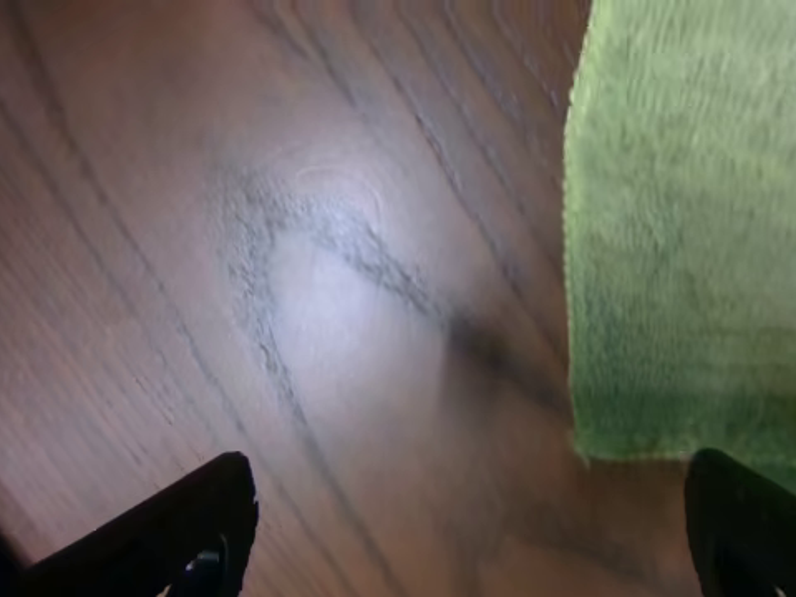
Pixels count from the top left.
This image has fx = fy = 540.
The cloth at (783, 141) - up or down from the tool axis in the wrist image?
up
How far must the arm move sideways so the gripper is aligned with the cloth at (783, 141), in cm?
6.2 cm right
Along the approach direction, how far must the gripper still advance to reach the cloth at (783, 141), in cm?
approx. 3.5 cm
